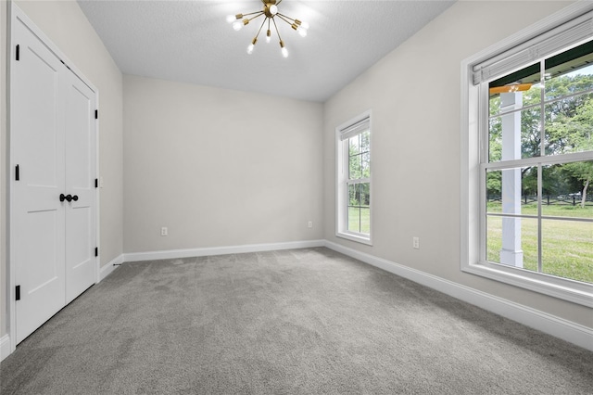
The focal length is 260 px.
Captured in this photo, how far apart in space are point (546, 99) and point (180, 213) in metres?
4.34

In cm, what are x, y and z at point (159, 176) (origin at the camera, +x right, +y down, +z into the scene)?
(-208, -32, 392)

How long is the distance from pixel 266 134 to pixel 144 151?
1.93 m

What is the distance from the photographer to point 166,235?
3.94 metres

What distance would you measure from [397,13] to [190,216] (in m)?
3.74

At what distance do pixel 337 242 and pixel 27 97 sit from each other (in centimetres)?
396

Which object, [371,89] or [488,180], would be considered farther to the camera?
[371,89]

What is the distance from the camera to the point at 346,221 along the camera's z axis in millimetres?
4457

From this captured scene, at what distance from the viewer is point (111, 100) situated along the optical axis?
3324 millimetres

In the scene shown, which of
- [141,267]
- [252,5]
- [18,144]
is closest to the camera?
[18,144]

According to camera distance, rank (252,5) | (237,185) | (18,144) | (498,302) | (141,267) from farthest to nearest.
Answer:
(237,185)
(141,267)
(252,5)
(498,302)
(18,144)

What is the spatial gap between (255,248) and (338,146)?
2.27 meters

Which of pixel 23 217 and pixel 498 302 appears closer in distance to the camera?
pixel 23 217

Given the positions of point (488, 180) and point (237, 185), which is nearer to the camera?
point (488, 180)

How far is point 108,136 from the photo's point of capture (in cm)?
321

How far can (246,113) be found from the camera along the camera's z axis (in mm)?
4406

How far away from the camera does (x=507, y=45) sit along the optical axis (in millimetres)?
1996

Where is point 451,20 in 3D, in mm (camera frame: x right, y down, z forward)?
(1460, -1660, 2422)

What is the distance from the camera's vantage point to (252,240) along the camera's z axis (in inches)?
174

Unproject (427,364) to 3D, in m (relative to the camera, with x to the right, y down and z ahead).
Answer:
(0.71, 0.91, 1.40)

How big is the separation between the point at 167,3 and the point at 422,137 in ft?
9.25

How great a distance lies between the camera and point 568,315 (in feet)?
5.42

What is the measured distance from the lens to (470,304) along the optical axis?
221 cm
